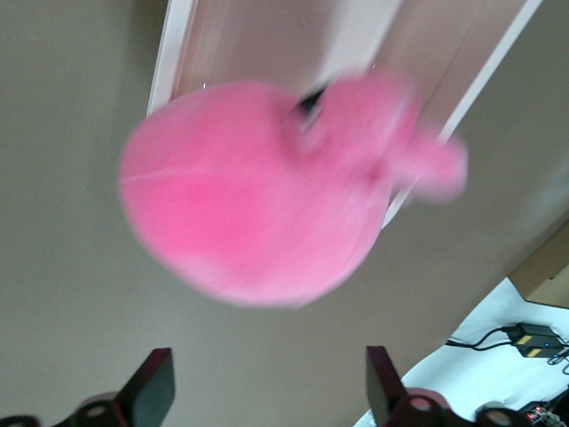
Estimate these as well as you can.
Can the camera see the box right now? yes
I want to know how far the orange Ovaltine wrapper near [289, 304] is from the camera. not found
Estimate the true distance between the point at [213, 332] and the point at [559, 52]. roughly 63.7 centimeters
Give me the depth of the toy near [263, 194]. roughly 20.6 centimeters
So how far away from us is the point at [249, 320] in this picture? roughly 65.7 centimeters
